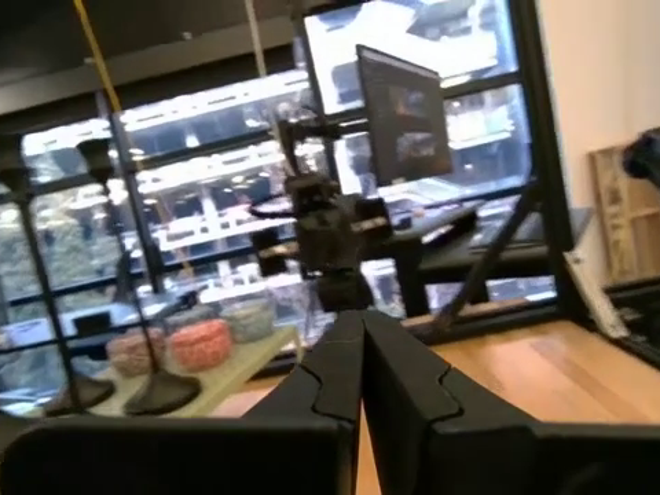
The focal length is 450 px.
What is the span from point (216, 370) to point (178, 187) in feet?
11.076

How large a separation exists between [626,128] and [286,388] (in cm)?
393.9

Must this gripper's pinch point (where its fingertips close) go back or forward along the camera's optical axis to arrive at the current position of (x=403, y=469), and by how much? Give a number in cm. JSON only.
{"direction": "back", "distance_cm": 4.0}

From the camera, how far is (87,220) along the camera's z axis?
11.871ft

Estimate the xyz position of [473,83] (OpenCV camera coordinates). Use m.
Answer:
(1.130, -1.296, 3.548)

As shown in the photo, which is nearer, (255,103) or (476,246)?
(476,246)

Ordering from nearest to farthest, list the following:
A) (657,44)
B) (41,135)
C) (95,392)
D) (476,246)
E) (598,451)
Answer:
(598,451) → (95,392) → (476,246) → (657,44) → (41,135)

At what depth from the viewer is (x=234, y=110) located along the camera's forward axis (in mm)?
3512

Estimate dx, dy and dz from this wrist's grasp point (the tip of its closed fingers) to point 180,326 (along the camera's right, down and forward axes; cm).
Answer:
(-19.4, 7.9, 44.0)

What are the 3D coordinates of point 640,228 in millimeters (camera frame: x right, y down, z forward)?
(2268, -135, 3304)

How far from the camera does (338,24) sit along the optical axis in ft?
11.708

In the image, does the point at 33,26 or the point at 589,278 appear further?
the point at 33,26

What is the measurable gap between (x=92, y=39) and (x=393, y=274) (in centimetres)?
325.1

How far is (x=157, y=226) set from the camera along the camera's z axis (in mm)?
3603

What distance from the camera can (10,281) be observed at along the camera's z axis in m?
3.639

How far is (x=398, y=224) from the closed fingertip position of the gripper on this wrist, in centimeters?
119.3

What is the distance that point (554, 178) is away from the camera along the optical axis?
2.371ft

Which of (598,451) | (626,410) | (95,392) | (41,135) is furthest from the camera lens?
(41,135)

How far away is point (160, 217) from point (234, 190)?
653mm

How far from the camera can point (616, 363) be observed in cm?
57.8

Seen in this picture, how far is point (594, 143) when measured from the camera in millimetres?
3298

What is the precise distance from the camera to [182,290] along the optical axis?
2.582 metres

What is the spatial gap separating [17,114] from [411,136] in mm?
3471

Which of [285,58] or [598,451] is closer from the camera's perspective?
[598,451]

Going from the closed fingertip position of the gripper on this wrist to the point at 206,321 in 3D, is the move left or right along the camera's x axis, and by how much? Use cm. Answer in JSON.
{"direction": "left", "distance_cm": 14.7}

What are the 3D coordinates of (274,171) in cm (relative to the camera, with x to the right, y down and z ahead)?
(-45.3, -61.4, 359.1)

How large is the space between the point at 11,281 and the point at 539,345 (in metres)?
4.221
